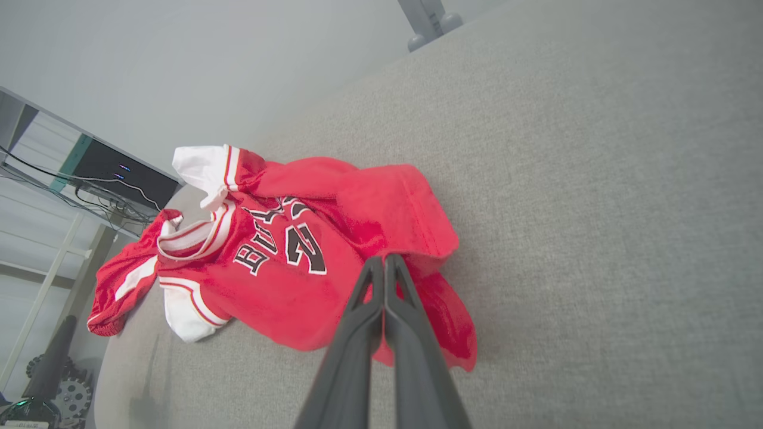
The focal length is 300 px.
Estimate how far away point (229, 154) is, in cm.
35.0
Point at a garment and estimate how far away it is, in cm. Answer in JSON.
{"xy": [260, 266], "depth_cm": 26.4}
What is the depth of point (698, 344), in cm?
12.2
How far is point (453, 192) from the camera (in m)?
0.218
